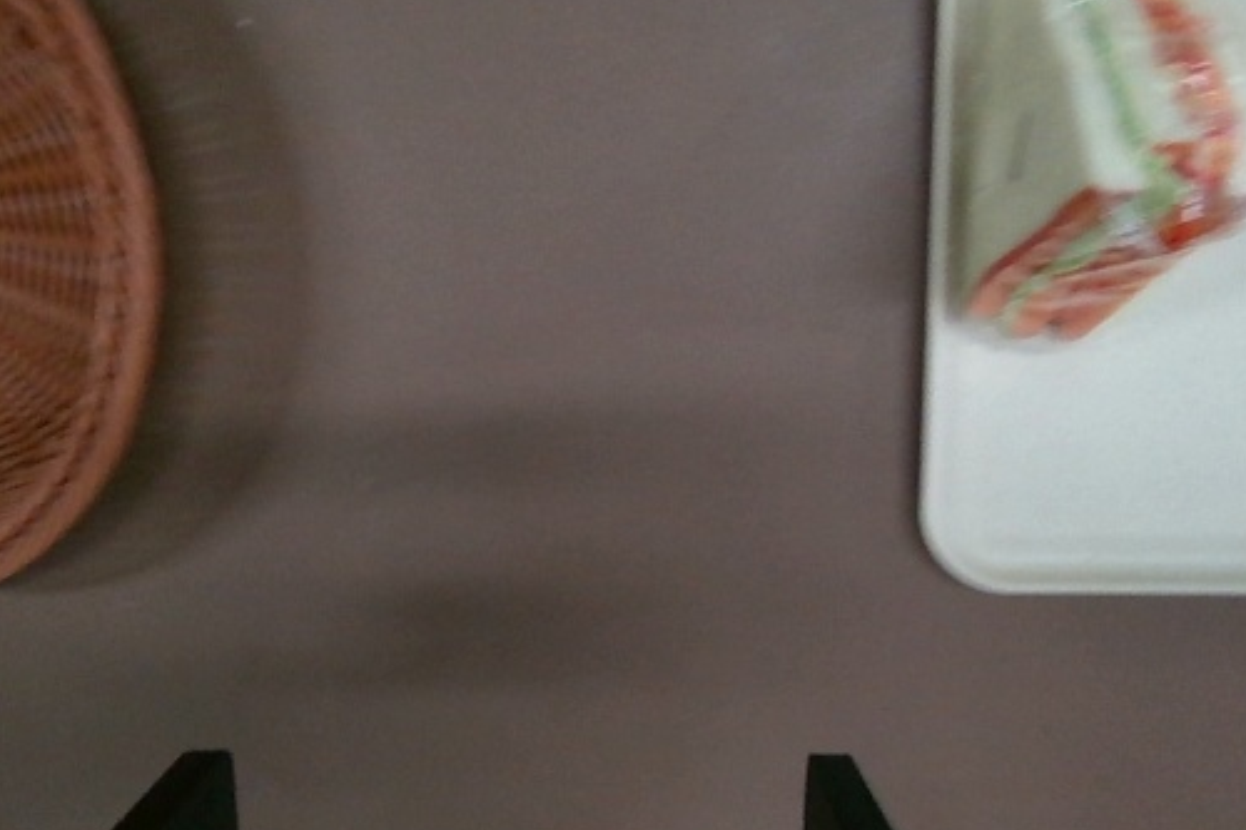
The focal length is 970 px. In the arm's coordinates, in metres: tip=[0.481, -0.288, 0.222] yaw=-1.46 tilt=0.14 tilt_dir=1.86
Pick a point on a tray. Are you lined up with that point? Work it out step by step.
Tray: pixel (1192, 472)
Where the gripper would land: (645, 483)
Offset right in the picture ≈ 0.197 m
Offset up in the picture ≈ 0.008 m
Picture right, in the arm's axes = (cos(yaw), sin(yaw)) = (cos(-1.46), sin(-1.46)) = (0.111, -0.994)
Picture up, in the arm's axes = (-sin(yaw), cos(yaw)) = (0.994, 0.111)
Move = offset right × picture right + offset up × picture up = 0.197 × (0.111, -0.994) + 0.008 × (0.994, 0.111) = (0.030, -0.195) m
New position = tip + move = (0.481, -0.288) + (0.030, -0.195) = (0.511, -0.483) m
Distance to move = √(0.030² + (-0.195)²) = 0.197 m
Lined up (within 0.02 m)? 0.197 ≥ 0.02, so no
